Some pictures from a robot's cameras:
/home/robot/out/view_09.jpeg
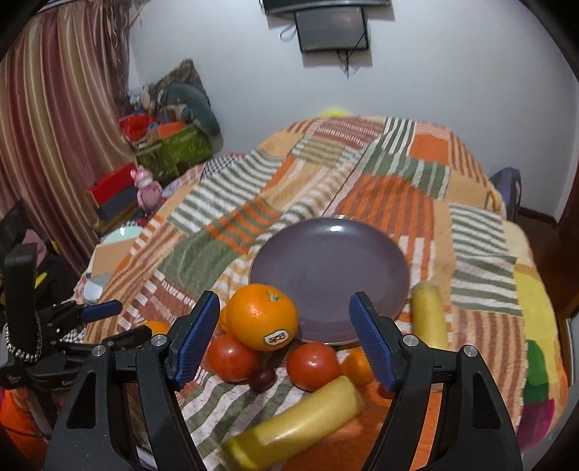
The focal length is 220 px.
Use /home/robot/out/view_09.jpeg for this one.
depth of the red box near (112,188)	79.1 cm
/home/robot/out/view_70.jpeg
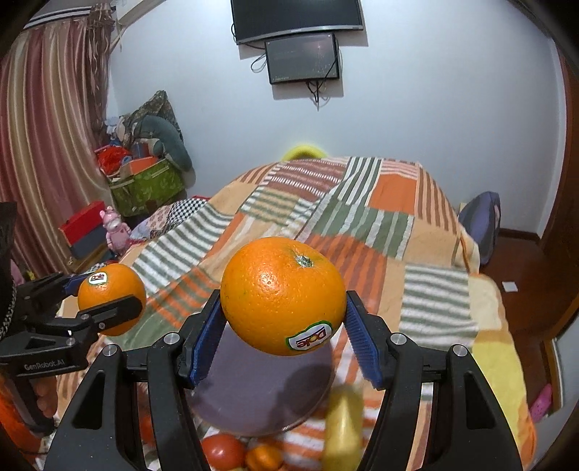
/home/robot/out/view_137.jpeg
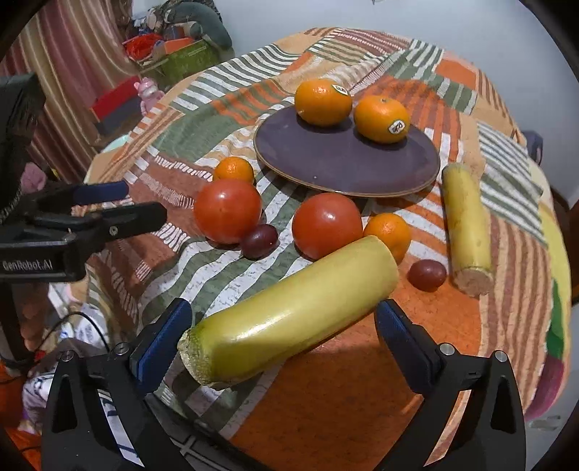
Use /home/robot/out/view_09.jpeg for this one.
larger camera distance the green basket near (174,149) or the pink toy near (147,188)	the green basket
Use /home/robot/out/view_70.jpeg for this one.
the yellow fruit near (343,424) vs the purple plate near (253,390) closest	the yellow fruit
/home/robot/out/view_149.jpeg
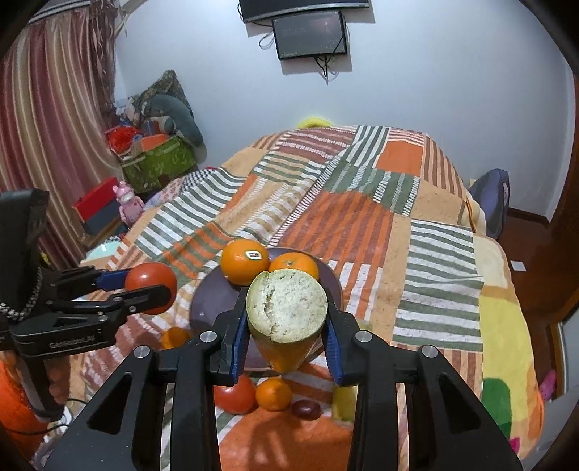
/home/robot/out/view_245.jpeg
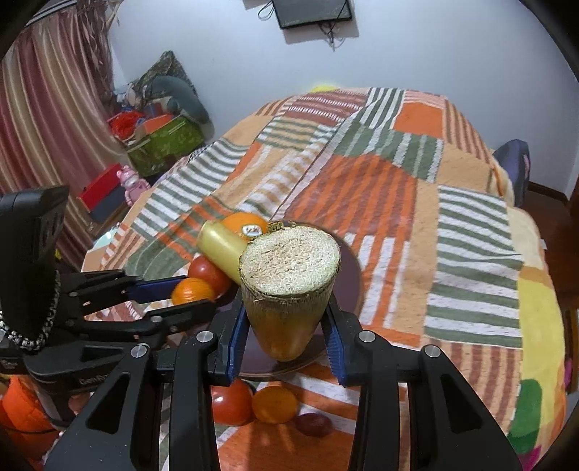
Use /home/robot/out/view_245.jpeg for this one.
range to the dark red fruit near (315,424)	12.0 cm
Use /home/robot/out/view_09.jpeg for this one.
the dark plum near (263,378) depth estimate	16.9 cm
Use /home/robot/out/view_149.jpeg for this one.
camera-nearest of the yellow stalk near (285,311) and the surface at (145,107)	the yellow stalk near (285,311)
